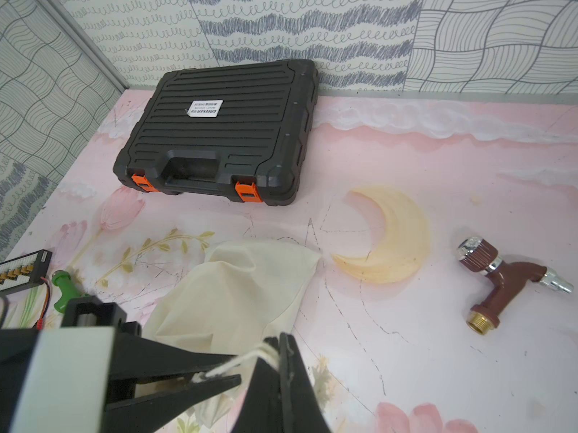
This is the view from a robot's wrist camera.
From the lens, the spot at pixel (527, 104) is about 41.6 centimetres away.
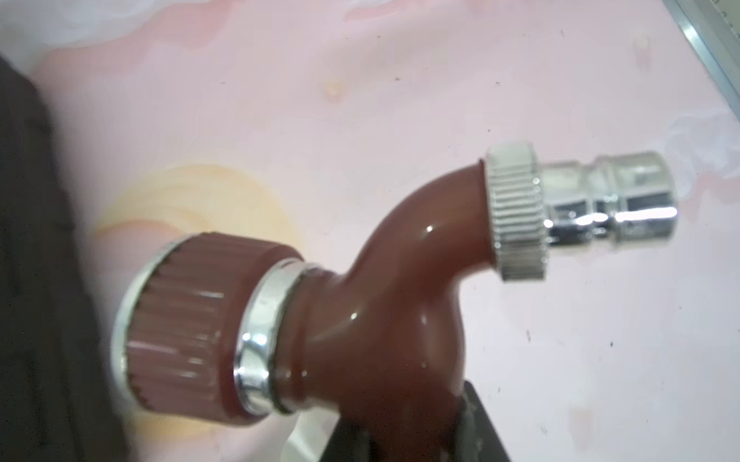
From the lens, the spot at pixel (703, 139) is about 20.1 centimetres away.
